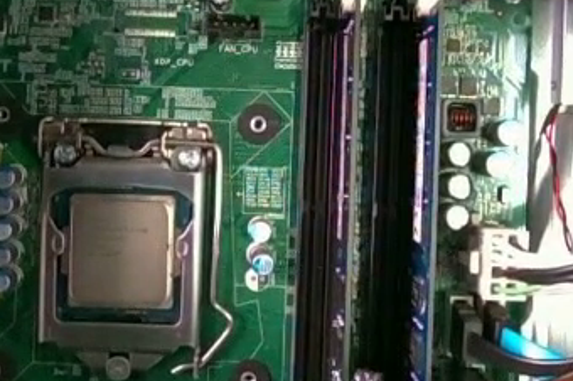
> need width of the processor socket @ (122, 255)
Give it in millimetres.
29
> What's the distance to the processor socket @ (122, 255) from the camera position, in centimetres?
18.9
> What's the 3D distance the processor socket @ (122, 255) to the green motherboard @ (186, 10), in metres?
0.073
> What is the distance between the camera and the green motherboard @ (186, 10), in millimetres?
196
